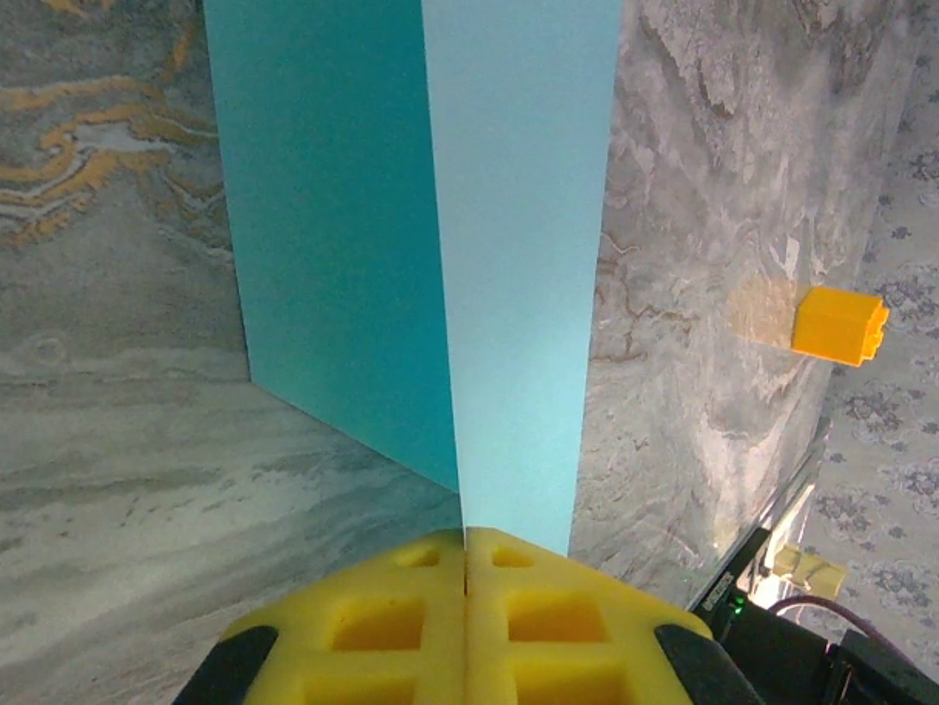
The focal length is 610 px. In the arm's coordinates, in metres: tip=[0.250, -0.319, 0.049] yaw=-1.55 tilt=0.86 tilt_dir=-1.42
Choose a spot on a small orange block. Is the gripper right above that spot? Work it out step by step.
Small orange block: at (839, 326)
Going straight down, the gripper lands at: (324, 480)
Gap right in the picture ~ 0.346 m
Gap up in the picture ~ -0.054 m (measured in the arm's xy plane; from this camera angle, the point appears above the landing spot)
Picture right, in the arm's axes = (cos(yaw), sin(yaw)) = (cos(-1.55), sin(-1.55)) = (0.021, -1.000)
Picture up, in the arm's axes = (-sin(yaw), cos(yaw)) = (1.000, 0.021)
Move = gap right * picture right + gap up * picture up = 0.346 * (0.021, -1.000) + (-0.054) * (1.000, 0.021) = (-0.047, -0.347) m
New position = tip + move = (0.250, -0.319) + (-0.047, -0.347) = (0.203, -0.666) m
Distance to move = sqrt((-0.047)**2 + (-0.347)**2) = 0.350 m
Lined up (within 0.02 m)? 0.350 >= 0.02, so no
